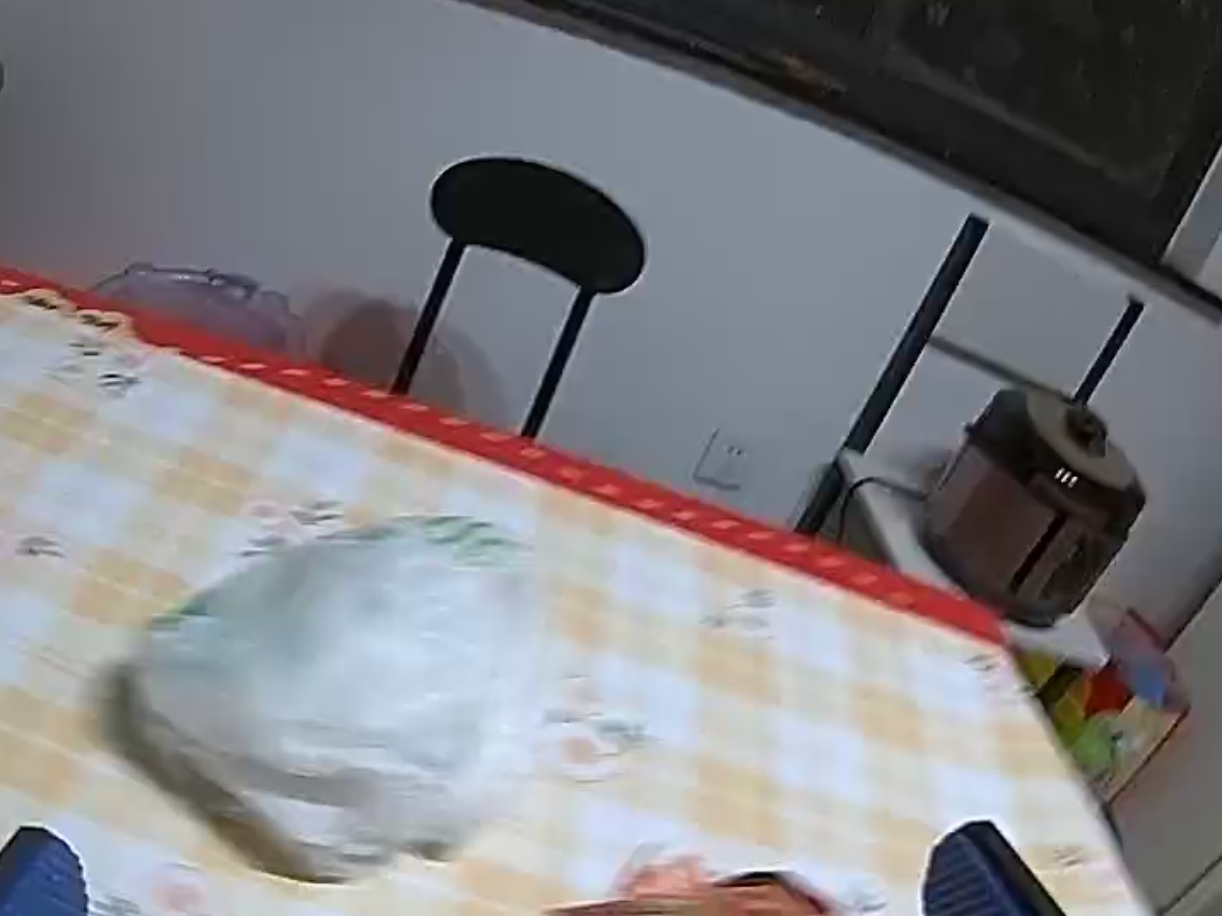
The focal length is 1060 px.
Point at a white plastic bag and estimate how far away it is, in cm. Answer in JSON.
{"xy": [351, 689], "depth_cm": 39.2}
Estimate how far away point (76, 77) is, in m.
1.25
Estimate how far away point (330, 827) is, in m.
0.39
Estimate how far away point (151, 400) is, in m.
0.62
